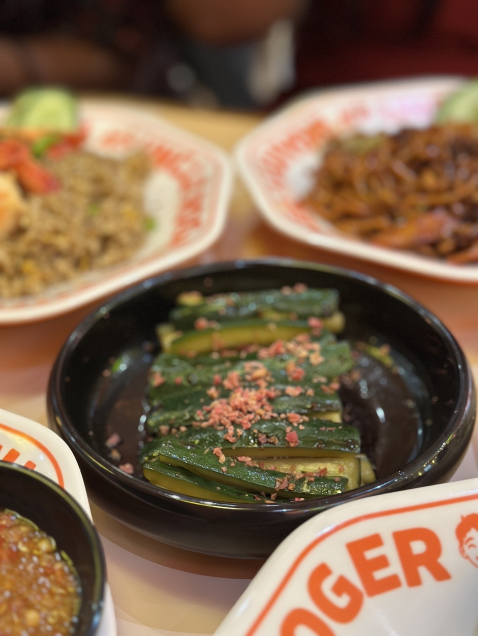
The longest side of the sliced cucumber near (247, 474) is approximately 6.8cm.
